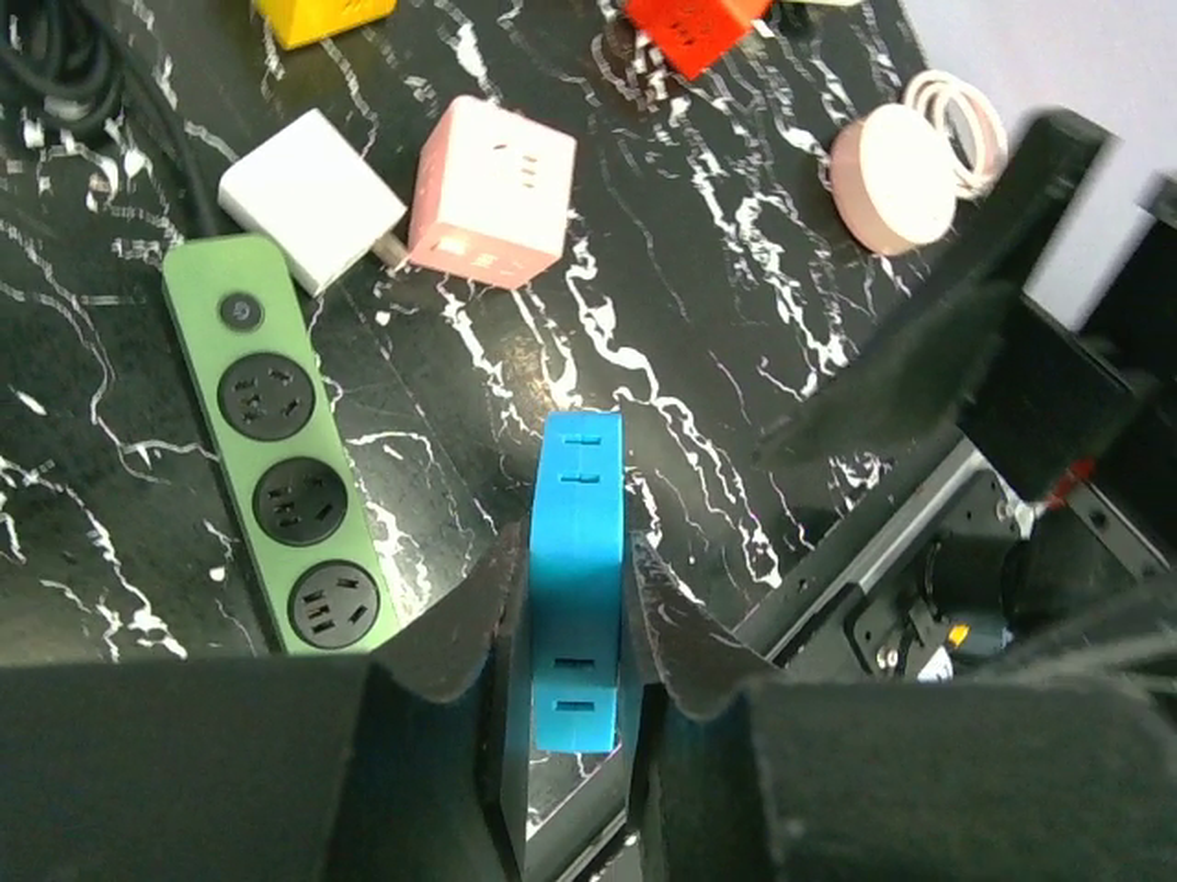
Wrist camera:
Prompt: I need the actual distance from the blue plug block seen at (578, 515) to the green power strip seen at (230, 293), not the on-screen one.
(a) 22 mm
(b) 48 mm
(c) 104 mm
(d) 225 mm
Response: d

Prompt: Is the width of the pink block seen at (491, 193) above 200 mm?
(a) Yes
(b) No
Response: b

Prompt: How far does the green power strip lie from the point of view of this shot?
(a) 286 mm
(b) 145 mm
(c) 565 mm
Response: a

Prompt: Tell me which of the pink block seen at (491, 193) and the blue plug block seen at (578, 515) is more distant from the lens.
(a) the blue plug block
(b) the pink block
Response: b

